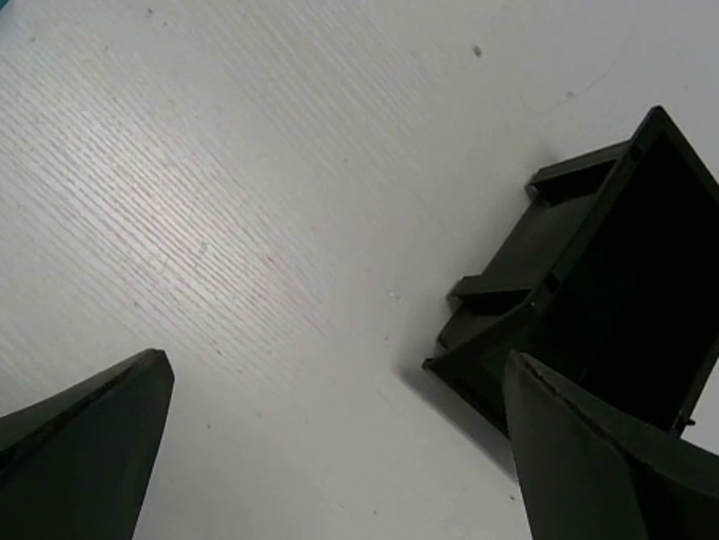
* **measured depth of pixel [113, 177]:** 28.5 cm
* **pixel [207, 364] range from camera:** 29.6 cm
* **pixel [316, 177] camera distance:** 32.6 cm
